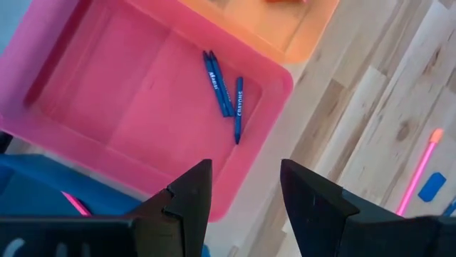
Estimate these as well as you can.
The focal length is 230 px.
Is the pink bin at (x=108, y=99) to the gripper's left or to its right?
Left!
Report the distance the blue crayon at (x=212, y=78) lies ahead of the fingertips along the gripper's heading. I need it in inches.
Looks like 8 in.
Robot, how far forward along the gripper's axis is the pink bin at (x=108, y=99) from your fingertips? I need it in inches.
The pink bin at (x=108, y=99): 7 in.
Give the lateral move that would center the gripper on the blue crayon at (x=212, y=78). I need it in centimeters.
Just about 3 cm left.
